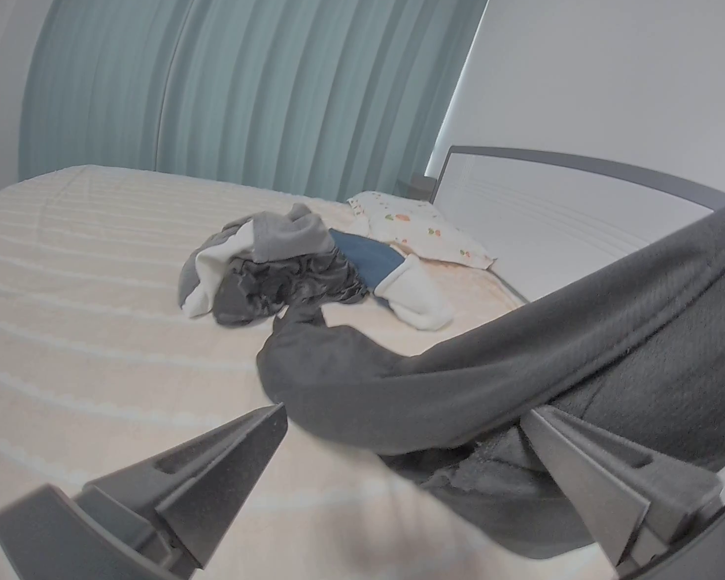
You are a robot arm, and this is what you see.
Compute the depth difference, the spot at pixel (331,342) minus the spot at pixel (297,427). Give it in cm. 7.1cm
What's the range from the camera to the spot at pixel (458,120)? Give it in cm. 119.8cm
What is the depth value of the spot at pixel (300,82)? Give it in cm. 120.5cm
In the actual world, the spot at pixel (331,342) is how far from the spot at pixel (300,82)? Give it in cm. 156.5cm
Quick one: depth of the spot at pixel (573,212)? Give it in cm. 49.5cm
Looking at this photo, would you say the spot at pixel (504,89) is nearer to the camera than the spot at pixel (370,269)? nope
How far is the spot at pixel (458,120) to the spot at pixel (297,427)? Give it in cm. 156.1cm
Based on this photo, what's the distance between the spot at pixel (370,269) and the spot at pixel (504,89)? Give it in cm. 107.1cm
